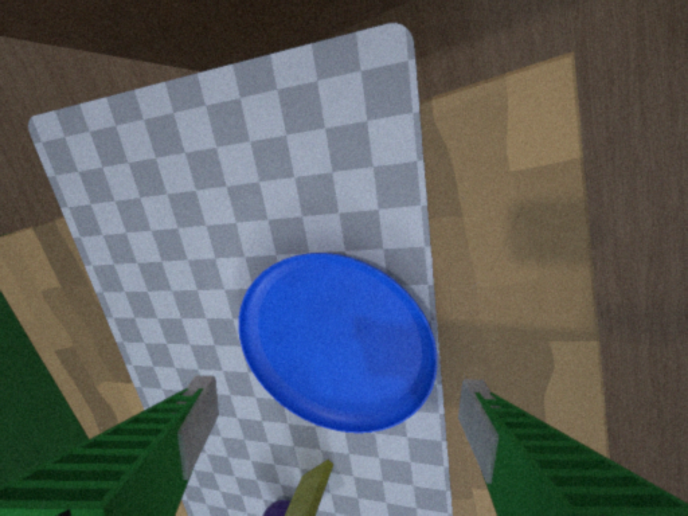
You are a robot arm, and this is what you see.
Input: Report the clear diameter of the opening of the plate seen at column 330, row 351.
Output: 15 centimeters.
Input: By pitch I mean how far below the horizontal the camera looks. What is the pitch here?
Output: 63°.
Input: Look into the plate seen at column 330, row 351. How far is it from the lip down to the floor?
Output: 1 centimeter.
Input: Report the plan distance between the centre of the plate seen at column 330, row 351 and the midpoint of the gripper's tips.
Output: 7 centimeters.
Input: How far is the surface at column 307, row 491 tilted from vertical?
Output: 0°.
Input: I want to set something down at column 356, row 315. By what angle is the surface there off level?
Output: 0°.
